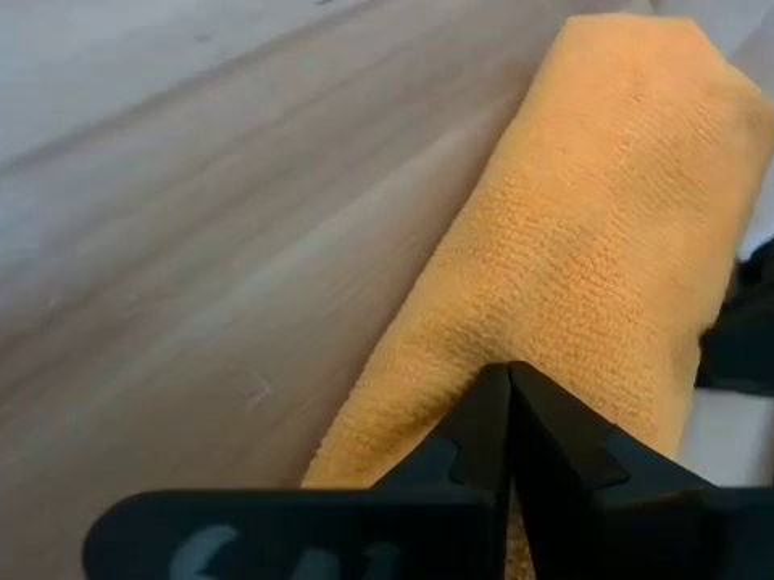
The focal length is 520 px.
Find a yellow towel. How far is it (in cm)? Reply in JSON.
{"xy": [571, 282], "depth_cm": 11.3}
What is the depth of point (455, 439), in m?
0.071
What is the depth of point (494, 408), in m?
0.081
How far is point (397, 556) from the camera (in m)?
0.036
